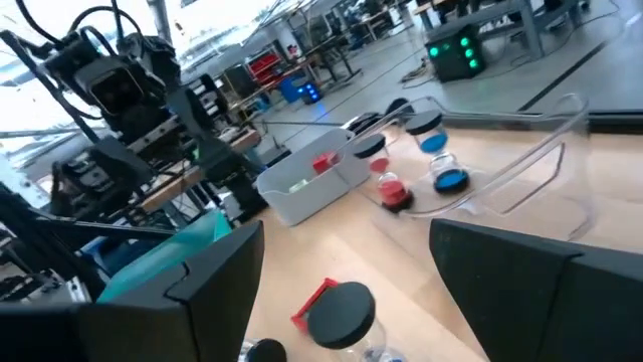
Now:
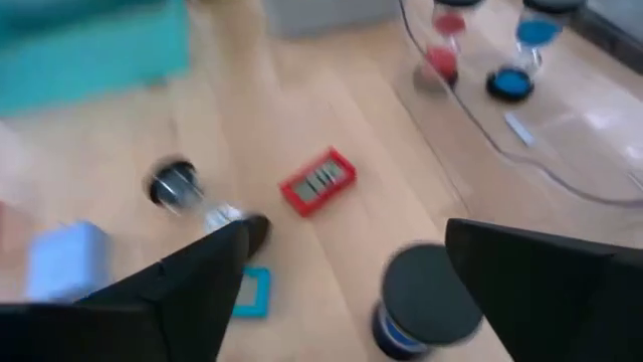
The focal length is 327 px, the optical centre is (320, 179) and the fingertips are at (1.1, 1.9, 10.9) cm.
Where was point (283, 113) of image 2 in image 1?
[297, 270]
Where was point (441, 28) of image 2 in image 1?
[376, 169]
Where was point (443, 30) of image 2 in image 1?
[379, 169]
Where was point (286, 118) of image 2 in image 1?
[299, 273]
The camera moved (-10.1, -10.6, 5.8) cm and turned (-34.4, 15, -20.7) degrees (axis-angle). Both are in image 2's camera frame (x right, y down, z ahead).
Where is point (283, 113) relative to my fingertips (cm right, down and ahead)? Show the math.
In image 1: (297, 270)
Lens distortion: small
With the camera's turn undone = (297, 270) rotated by (34.4, -15, 20.7) degrees = (208, 37)
Parallax in y = 37 − 113 = -76 px
Pixels from centre = 37 − 179 = -142 px
Depth = (focal length × move down − pixels from centre × move ahead) / parallax = (327 × (-10.6) − (-142) × 5.8) / (-76) = (-3466.2 − (-823.6)) / (-76) = -2642.6 / (-76) = 34.8 cm
Right of the camera = (x − centre x) × depth / focal length = (283 − 320) × 34.8 / 327 = -3.9 cm
Down from the camera = (y − centre y) × depth / focal length = (113 − 179) × 34.8 / 327 = -7.0 cm
From the fingertips = (right, down, depth) − fingertips = (-3.9, -7.0, 34.8) − (1.1, 1.9, 10.9) = (-5.0, -8.9, 23.9) cm
Would the fingertips close on that exact spot? no
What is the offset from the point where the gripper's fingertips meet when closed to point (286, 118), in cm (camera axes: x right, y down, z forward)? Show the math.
In image 1: (299, 273)
Lens distortion: small
With the camera's turn undone = (299, 273) rotated by (34.4, -15, 20.7) degrees = (210, 41)
Parallax in y = 41 − 118 = -77 px
Pixels from centre = 41 − 179 = -138 px
Depth = (focal length × move down − pixels from centre × move ahead) / parallax = (327 × (-10.6) − (-138) × 5.8) / (-77) = (-3466.2 − (-800.4)) / (-77) = -2665.8 / (-77) = 34.6 cm
Right of the camera = (x − centre x) × depth / focal length = (286 − 320) × 34.6 / 327 = -3.6 cm
Down from the camera = (y − centre y) × depth / focal length = (118 − 179) × 34.6 / 327 = -6.5 cm
From the fingertips = (right, down, depth) − fingertips = (-3.6, -6.5, 34.6) − (1.1, 1.9, 10.9) = (-4.7, -8.4, 23.7) cm
Would the fingertips close on that exact spot? no
